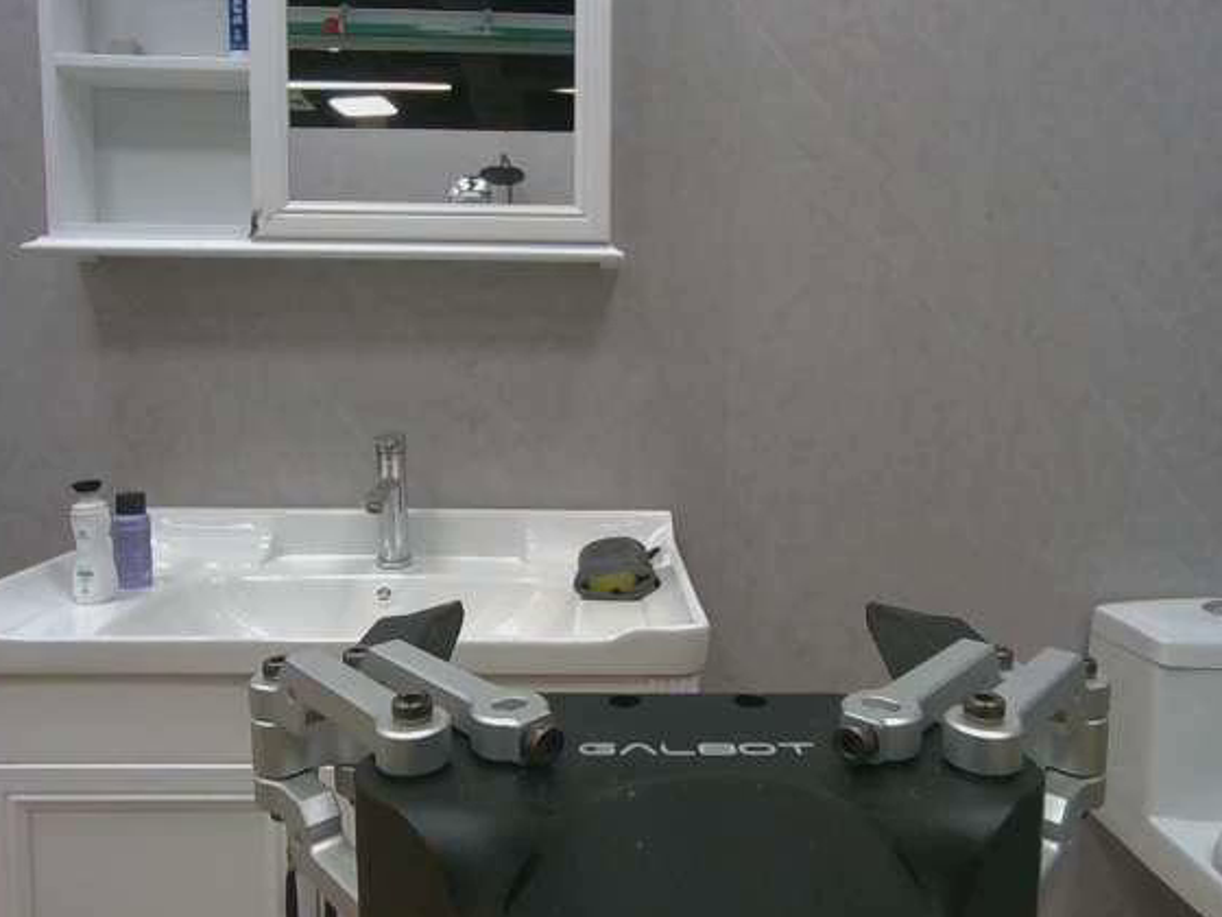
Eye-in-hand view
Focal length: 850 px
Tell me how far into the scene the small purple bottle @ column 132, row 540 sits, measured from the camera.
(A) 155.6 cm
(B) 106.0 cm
(B)
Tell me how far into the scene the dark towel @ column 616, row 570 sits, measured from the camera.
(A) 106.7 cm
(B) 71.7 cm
(A)
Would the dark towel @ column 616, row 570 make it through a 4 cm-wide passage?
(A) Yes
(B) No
(B)
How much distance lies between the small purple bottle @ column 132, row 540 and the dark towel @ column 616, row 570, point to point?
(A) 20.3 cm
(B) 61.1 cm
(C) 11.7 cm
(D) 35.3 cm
(B)
